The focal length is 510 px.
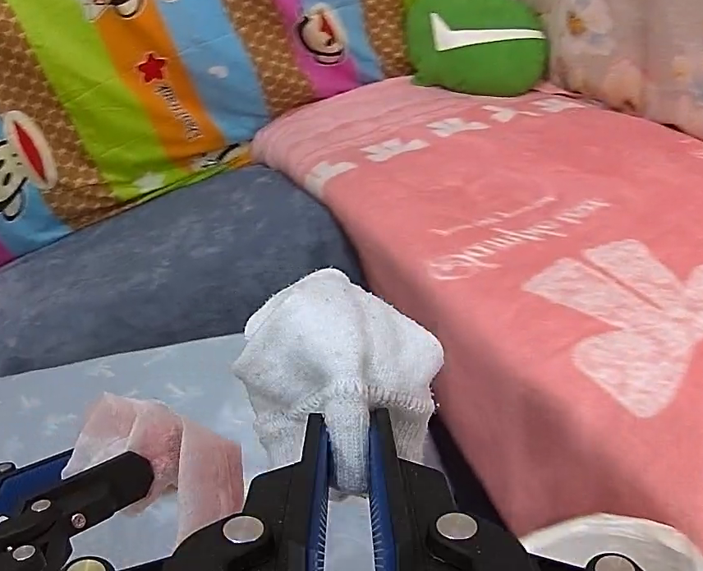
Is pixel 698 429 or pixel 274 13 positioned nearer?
pixel 698 429

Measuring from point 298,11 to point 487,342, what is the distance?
2.875ft

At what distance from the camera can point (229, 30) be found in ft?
3.161

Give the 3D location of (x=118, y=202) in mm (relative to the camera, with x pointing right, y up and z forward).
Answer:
(-520, 190, 1049)

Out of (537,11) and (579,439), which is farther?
(537,11)

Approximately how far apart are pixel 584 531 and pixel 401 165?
66.4 centimetres

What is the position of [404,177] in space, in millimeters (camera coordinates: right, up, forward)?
(86, 177, 818)

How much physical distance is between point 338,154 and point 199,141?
351mm

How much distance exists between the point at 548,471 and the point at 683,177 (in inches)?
21.83

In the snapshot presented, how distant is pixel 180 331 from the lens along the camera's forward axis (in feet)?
2.640

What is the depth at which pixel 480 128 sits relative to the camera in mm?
940

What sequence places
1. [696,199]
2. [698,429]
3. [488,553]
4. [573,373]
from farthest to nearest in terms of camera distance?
[696,199] > [573,373] > [698,429] > [488,553]

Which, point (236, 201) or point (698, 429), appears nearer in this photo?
point (698, 429)

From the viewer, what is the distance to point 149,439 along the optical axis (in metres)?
0.167

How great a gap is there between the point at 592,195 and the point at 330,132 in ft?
1.864

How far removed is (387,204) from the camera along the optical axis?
2.456 ft

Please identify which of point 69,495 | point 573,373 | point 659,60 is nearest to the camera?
point 69,495

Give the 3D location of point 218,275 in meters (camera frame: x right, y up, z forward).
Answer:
(-0.221, 0.017, 0.830)

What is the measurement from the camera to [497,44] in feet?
3.565

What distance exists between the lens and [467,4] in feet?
3.598

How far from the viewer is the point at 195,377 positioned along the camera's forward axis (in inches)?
22.84

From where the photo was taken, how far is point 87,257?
93.2 centimetres

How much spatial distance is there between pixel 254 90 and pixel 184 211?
1.031 ft
